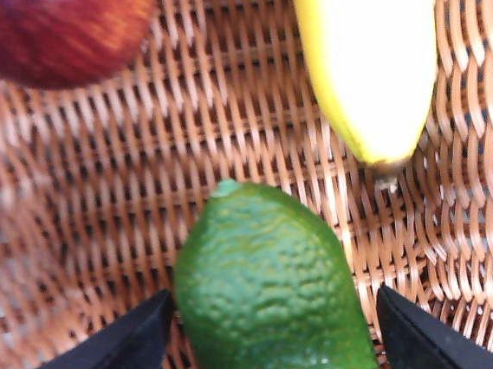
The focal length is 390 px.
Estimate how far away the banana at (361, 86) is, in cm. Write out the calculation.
Physical size ≈ 3.5 cm
Edge pixels: (312, 86), (432, 86)
Size in pixels = 432 - 312 = 120 px
Distance = focal length * physical size / size in pixels = 390 * 3.5 / 120 = 11.4 cm
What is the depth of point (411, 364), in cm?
9.7
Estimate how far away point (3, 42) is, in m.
0.091
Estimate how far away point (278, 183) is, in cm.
15.3
